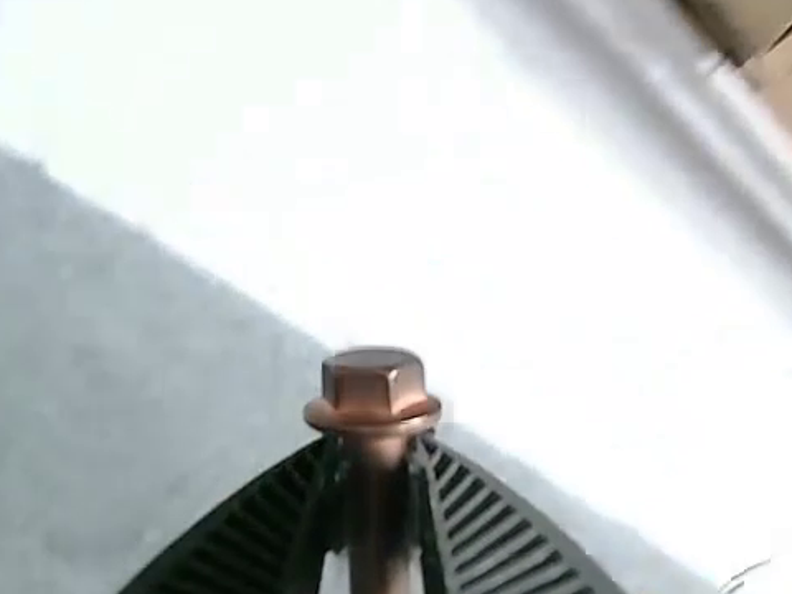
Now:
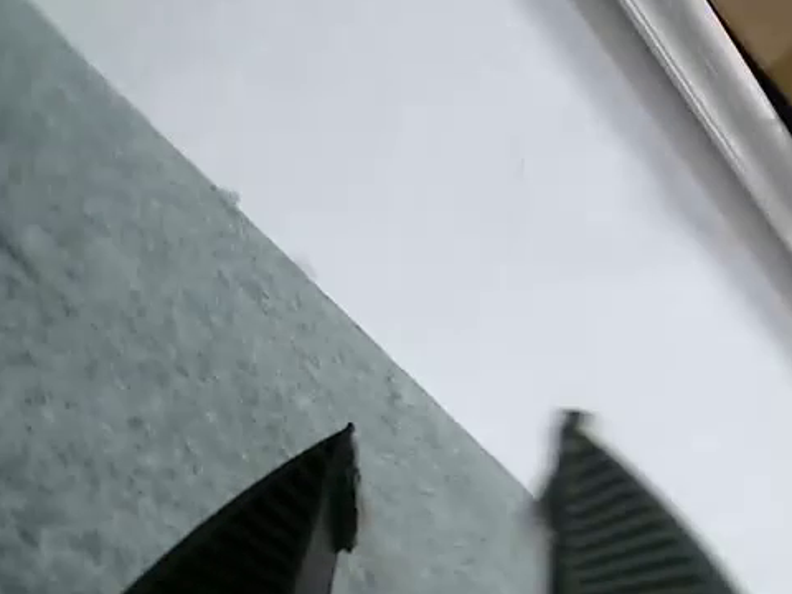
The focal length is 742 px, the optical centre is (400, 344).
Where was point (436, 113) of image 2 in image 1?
[239, 22]
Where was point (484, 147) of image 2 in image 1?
[303, 52]
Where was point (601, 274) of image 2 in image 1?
[464, 167]
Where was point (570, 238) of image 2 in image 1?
[421, 135]
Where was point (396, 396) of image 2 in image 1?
[281, 348]
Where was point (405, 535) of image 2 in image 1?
hidden
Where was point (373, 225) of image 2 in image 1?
[206, 167]
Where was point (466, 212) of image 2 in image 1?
[303, 130]
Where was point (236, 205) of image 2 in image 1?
[43, 178]
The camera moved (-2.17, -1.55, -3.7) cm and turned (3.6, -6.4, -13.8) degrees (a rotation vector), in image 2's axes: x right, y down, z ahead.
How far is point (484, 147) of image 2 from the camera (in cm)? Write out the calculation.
In image 1: (303, 52)
Lens distortion: small
Corrected for the turn = (303, 52) rotated by (-3.6, 6.4, 13.8) degrees = (452, 101)
Shift in y = 101 − 147 = -46 px
Pixels from centre = 101 − 344 = -243 px
Depth = (focal length × move down − pixels from centre × move ahead) / shift = (742 × (-1.55) − (-243) × (-3.7)) / (-46) = (-1150.1 − 899.1) / (-46) = -2049.2 / (-46) = 44.5 cm
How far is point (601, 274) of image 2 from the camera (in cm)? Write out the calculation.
In image 1: (464, 167)
Lens distortion: small
Corrected for the turn = (464, 167) rotated by (-3.6, 6.4, 13.8) degrees = (582, 243)
Shift in y = 243 − 274 = -31 px
Pixels from centre = 243 − 344 = -101 px
Depth = (focal length × move down − pixels from centre × move ahead) / shift = (742 × (-1.55) − (-101) × (-3.7)) / (-31) = (-1150.1 − 373.7) / (-31) = -1523.8 / (-31) = 49.2 cm
